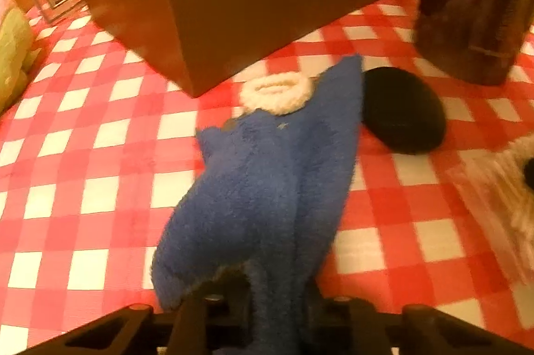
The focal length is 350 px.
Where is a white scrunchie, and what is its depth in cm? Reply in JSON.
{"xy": [276, 94], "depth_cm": 23.6}
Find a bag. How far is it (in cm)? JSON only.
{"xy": [526, 212], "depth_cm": 16.9}
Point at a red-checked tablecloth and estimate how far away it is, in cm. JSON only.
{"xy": [72, 193], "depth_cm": 21.6}
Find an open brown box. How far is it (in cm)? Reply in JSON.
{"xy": [271, 13], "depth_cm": 24.9}
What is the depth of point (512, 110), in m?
0.251
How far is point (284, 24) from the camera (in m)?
0.269
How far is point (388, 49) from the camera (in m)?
0.291
